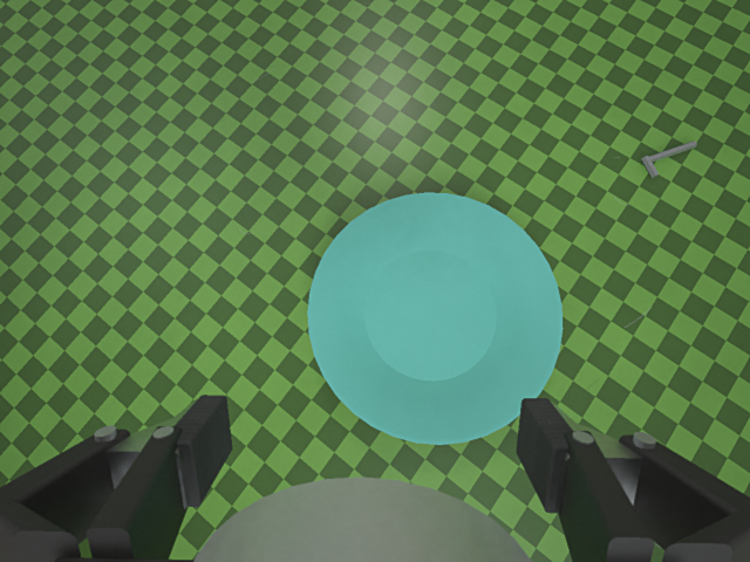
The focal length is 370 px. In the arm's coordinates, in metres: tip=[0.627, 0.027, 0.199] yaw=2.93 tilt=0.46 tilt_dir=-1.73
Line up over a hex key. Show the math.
Hex key: at (663, 155)
Spot straight below the gripper: (382, 395)
Error right in the picture: about 0.188 m
Error up in the picture: about 0.155 m
Picture right, in the arm's axes = (cos(yaw), sin(yaw)) = (cos(2.93), sin(2.93)) = (-0.978, 0.210)
Picture up, in the arm's axes = (-sin(yaw), cos(yaw)) = (-0.210, -0.978)
Move = error right * picture right + error up * picture up = 0.188 * (-0.978, 0.210) + 0.155 * (-0.210, -0.978) = (-0.216, -0.112) m
New position = tip + move = (0.627, 0.027) + (-0.216, -0.112) = (0.411, -0.085) m
Length of the move = sqrt((-0.216)^2 + (-0.112)^2) = 0.243 m
Lined up before moving (within 0.02 m)? 0.243 >= 0.02, so no
